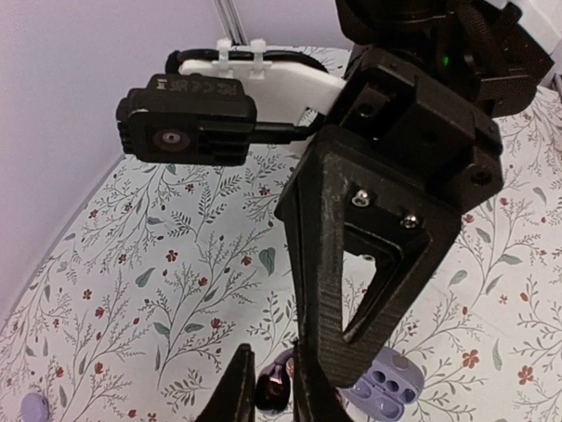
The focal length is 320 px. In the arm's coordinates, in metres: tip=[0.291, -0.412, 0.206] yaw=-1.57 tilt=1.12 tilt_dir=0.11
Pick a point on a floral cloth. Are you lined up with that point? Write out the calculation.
Floral cloth: at (169, 273)
Going straight down, the gripper lands at: (323, 386)
Gap right in the image ≈ -0.175 m
Gap up in the image ≈ 0.130 m
Image right, in the arm's axes = (cos(yaw), sin(yaw)) = (cos(-1.57), sin(-1.57)) = (0.001, -1.000)
Image up, in the arm's axes = (-sin(yaw), cos(yaw)) = (1.000, 0.001)
Move = gap right · image right + gap up · image up = -0.175 · (0.001, -1.000) + 0.130 · (1.000, 0.001) = (0.130, 0.175) m
Target = tip + move = (0.291, -0.412) + (0.130, 0.175) = (0.421, -0.237) m
Distance to move = √(0.130² + 0.175²) = 0.218 m
Lined up (within 0.02 m)? 0.218 ≥ 0.02, so no
